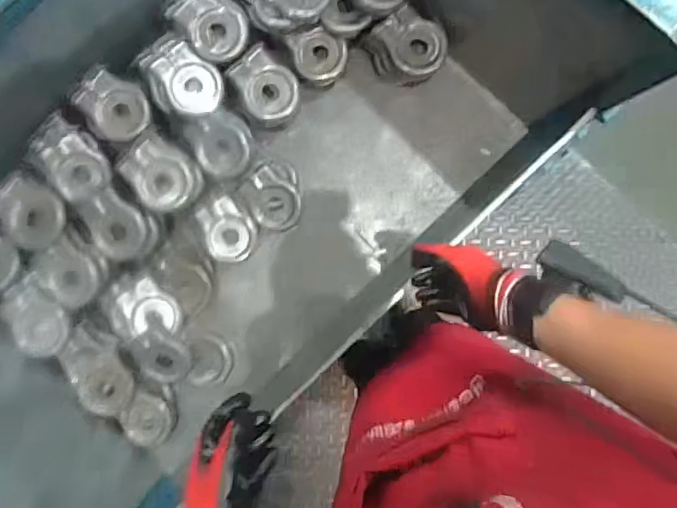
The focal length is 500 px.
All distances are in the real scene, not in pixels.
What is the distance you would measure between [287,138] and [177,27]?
0.274m

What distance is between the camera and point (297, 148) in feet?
2.986

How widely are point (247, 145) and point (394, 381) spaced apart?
436mm

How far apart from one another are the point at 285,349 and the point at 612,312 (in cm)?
59.4

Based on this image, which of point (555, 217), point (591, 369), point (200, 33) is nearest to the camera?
point (591, 369)

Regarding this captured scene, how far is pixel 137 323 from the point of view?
850 mm

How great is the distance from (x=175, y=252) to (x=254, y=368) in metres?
0.251

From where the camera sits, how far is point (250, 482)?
0.476 meters

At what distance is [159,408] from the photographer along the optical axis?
89.3 cm

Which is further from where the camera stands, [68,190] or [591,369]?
[68,190]

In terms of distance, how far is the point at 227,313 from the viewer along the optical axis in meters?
0.907

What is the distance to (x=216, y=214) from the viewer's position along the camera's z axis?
2.830 ft

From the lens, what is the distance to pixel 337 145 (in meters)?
0.900

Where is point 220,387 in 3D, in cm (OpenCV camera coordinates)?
(-21.4, 23.5, 89.9)

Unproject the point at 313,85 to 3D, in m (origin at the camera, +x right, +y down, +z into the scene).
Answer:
(-0.048, -0.310, 0.886)

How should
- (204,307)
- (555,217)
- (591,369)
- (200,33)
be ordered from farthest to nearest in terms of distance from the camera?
(204,307) → (200,33) → (555,217) → (591,369)

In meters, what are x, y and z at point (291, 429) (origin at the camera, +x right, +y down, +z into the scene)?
(-0.115, 0.396, 1.186)

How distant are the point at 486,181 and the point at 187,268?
559mm

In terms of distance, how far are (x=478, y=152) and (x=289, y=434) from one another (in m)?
0.742

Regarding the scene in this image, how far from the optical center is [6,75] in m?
0.699

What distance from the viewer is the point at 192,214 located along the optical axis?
854 millimetres

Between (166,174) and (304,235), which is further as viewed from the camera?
(304,235)

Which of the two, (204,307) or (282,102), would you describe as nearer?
(282,102)
